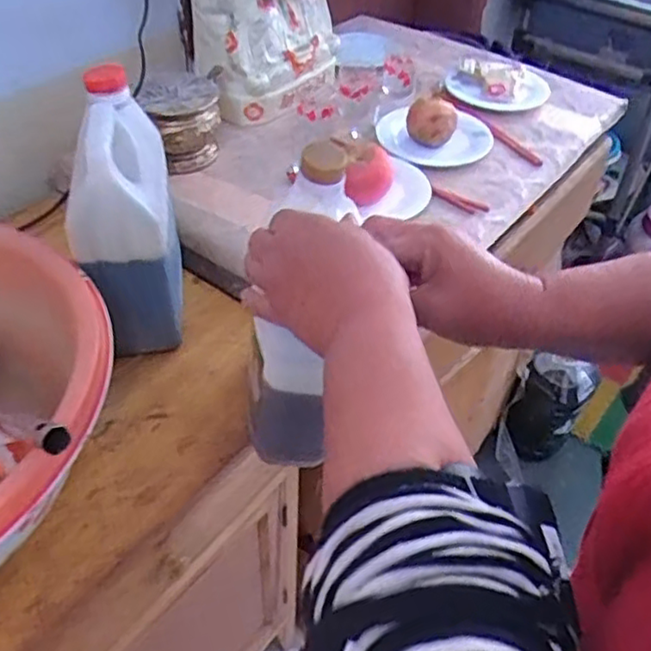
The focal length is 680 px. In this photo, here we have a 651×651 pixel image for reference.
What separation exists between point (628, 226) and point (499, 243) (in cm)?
144.1

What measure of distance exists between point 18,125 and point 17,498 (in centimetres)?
47.3

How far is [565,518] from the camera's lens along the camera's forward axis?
154.2 centimetres

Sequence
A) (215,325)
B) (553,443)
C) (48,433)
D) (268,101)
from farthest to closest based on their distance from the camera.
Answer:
(553,443) > (268,101) > (215,325) > (48,433)

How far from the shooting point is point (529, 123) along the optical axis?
96.4 cm

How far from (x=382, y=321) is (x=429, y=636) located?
163 millimetres

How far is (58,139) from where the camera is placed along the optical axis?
0.795 metres

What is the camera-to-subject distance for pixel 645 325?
16.30 inches

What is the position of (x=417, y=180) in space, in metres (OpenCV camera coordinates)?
(0.109, -0.173, 0.804)

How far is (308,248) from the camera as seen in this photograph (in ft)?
1.279

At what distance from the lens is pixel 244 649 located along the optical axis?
41.06 inches

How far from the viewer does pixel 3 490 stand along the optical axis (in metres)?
0.409

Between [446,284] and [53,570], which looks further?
[53,570]

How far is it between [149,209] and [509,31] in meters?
1.429

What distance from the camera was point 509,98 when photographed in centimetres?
100.2

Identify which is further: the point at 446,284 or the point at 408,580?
the point at 446,284

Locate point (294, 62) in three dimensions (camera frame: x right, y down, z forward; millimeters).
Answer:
(-42, -363, 932)

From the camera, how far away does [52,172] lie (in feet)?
2.892

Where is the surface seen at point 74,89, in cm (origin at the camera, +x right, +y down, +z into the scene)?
(-25.1, -23.7, 67.7)

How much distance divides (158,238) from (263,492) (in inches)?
13.15

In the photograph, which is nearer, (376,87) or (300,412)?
(300,412)

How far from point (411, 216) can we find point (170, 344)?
1.028 ft

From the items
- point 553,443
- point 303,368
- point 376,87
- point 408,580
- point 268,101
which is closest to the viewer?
point 408,580
